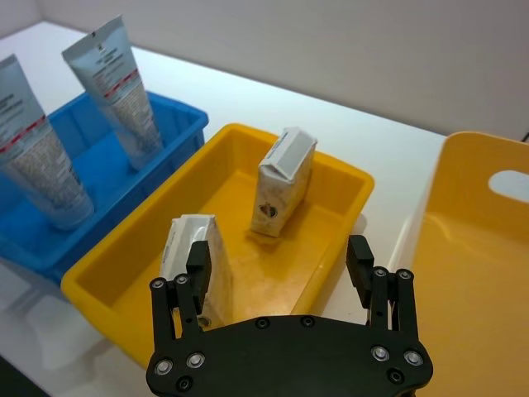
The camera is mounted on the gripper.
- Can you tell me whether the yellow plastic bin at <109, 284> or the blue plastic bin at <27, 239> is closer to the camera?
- The yellow plastic bin.
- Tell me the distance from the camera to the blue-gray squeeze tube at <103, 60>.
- 30.9 centimeters.
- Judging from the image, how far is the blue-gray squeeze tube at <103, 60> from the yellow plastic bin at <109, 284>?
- 21.1 centimeters.
